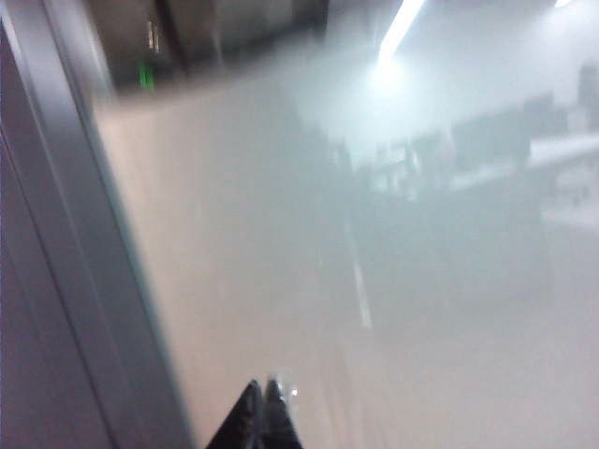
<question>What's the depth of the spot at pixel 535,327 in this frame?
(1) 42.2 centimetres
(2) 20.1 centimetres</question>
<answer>1</answer>
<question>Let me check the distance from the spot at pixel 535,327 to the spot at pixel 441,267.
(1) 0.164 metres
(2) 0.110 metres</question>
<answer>2</answer>
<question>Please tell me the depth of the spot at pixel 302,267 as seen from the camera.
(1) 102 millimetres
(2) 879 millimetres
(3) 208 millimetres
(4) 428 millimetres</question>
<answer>4</answer>
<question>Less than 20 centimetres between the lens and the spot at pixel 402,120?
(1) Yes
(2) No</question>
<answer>2</answer>
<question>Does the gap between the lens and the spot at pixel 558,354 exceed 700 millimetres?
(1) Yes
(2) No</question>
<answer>2</answer>
